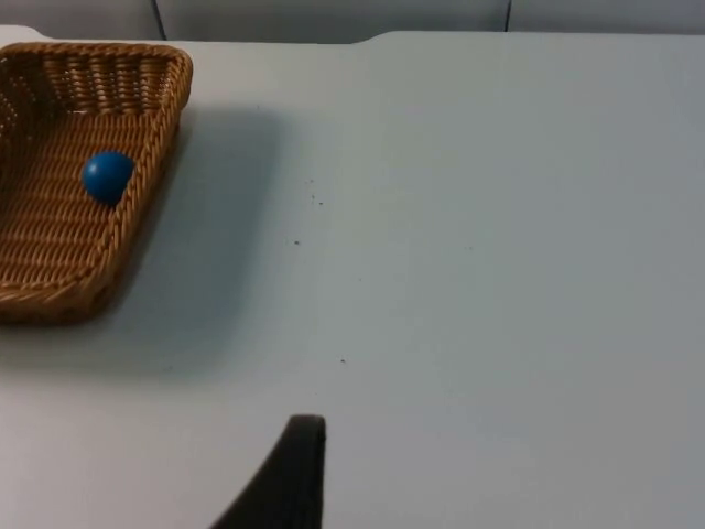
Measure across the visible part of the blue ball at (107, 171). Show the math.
Physical size ≈ 4.0 cm
Edges: (95, 199), (116, 152)
Size in the image = √((116 − 95)² + (199 − 152)²) = 51 px
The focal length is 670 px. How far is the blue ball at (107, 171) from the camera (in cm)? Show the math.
Depth = focal length × physical size ÷ size in the image = 670 × 4.0 ÷ 51 = 52.5 cm
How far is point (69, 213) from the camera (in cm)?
55.5
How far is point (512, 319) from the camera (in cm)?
47.8
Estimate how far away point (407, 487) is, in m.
0.40
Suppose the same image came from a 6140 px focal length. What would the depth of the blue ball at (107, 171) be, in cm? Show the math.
Depth = focal length × physical size ÷ size in the image = 6140 × 4.0 ÷ 51 = 481.6 cm
